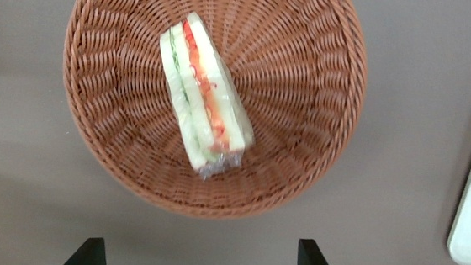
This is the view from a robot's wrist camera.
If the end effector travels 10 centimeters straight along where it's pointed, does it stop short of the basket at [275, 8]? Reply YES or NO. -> YES
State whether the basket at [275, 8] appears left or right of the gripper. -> right
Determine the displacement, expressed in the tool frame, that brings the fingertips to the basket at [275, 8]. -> right 6.1 centimeters, then up 15.4 centimeters, then forward 19.3 centimeters
